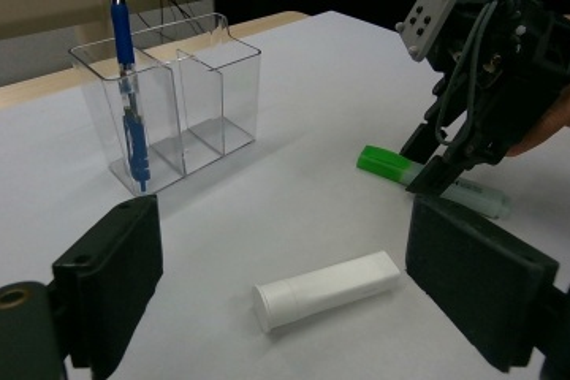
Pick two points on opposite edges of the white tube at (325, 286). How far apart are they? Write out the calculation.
Actual size ≈ 2.2 cm
Opposite edges: (320, 270), (333, 307)
Size in pixels = √((333 − 320)² + (307 − 270)²) = 39 px
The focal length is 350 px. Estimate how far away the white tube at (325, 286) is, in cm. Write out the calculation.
Distance = focal length × actual size / size in pixels = 350 × 2.2 / 39 = 19.7 cm
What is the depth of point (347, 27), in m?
0.570
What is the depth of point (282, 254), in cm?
24.0
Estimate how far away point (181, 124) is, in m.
0.254
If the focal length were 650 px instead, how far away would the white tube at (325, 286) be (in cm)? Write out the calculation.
Distance = focal length × actual size / size in pixels = 650 × 2.2 / 39 = 36.7 cm
